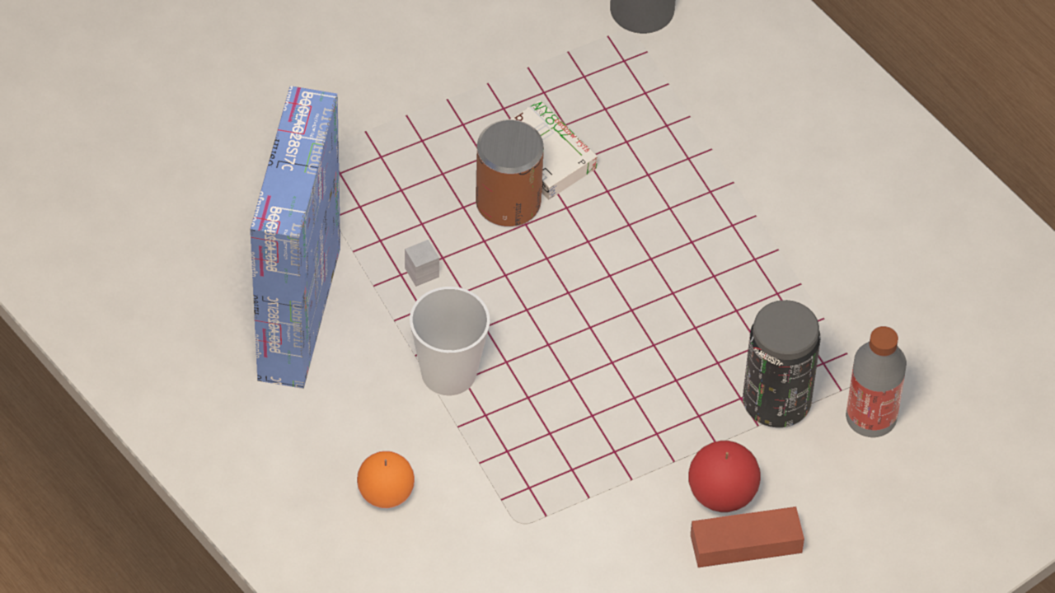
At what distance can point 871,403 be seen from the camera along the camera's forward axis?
4709mm

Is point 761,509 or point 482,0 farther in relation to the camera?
point 482,0

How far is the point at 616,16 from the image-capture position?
5.07 metres

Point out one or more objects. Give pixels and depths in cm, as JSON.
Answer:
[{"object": "block", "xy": [747, 537], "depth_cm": 465.2}, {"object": "box", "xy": [296, 236], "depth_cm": 454.5}]

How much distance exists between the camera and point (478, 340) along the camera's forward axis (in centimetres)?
469.6

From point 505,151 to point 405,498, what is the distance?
1.383 feet

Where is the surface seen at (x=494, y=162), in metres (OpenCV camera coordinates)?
(-0.037, -0.147, 4.822)

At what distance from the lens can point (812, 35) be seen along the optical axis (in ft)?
16.65

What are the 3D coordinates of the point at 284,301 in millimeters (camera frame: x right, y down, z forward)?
(-257, 6, 4647)

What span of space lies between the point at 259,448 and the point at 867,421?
2.157ft

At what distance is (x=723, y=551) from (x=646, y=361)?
27.1cm

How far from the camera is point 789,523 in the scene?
15.300 feet

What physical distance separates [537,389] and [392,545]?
25.3 cm

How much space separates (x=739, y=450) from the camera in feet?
15.31

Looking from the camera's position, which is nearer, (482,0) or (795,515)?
(795,515)

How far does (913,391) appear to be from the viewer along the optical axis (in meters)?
4.80

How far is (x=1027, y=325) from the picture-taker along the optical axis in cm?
485.1
